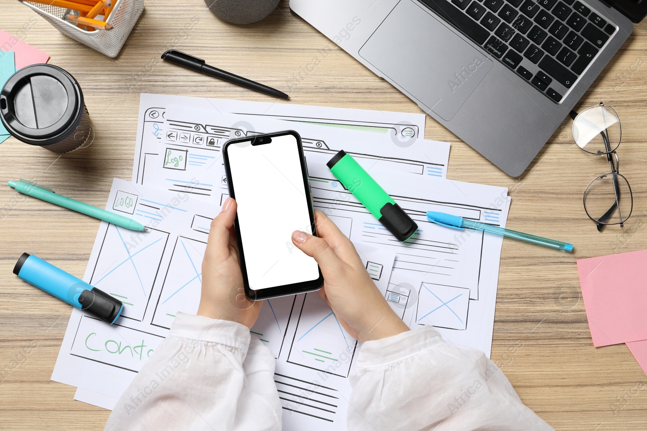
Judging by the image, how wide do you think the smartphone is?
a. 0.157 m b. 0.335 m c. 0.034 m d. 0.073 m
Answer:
d
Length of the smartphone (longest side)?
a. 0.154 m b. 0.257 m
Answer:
a
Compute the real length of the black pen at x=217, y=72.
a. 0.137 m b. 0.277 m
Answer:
a
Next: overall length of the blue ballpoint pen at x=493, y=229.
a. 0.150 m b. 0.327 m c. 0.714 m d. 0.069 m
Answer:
a
